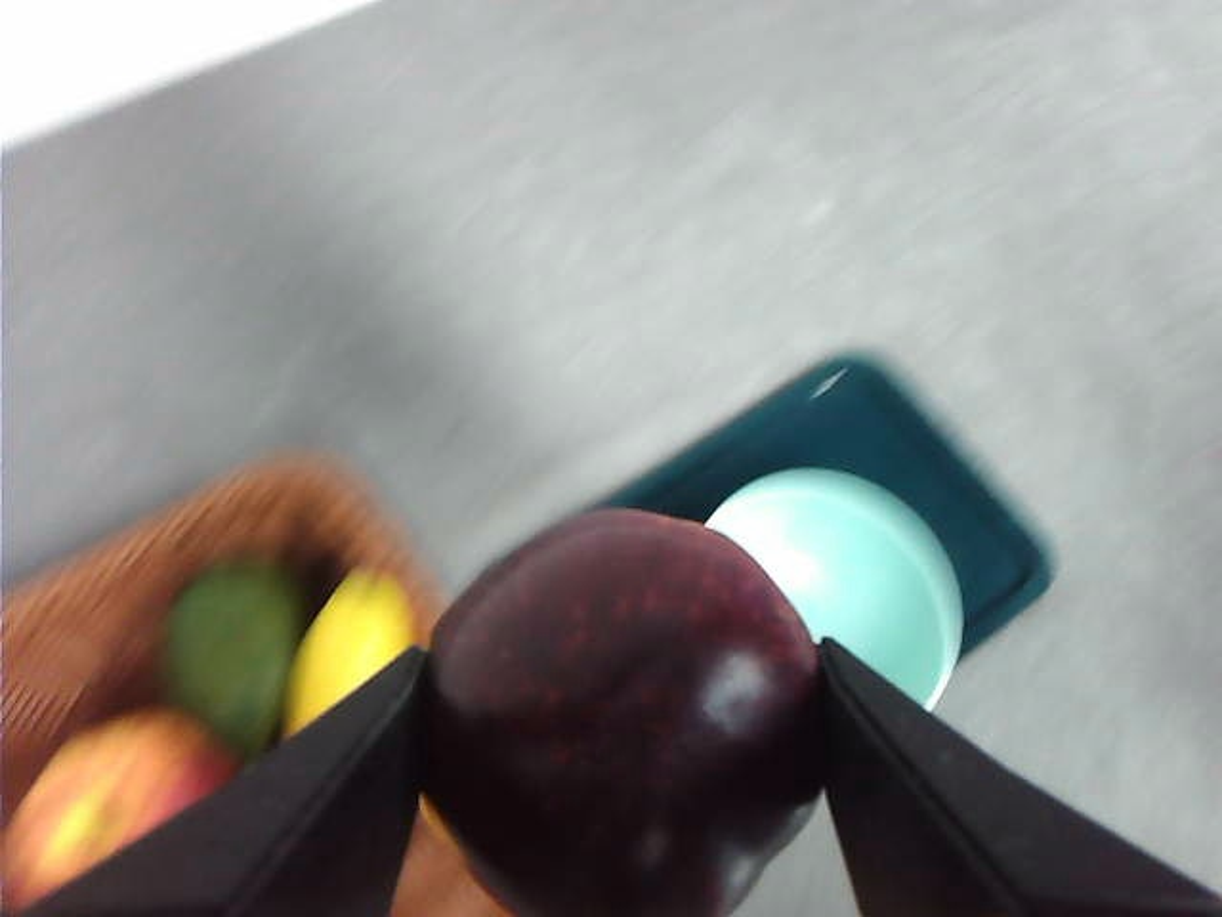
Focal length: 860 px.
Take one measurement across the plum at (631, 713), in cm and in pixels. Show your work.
Actual size ≈ 4.8 cm
Edges: (428, 713), (816, 713)
Size in the image = 816 - 428 = 388 px
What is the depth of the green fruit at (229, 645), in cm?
33.3
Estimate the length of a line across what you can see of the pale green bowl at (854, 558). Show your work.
Actual size ≈ 11.2 cm
Edges: (766, 476), (953, 663)
Size in the image = √((953 - 766)² + (663 - 476)²) = 264 px
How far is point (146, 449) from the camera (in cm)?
42.8
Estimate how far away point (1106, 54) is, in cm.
59.6
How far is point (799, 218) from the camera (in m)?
0.520
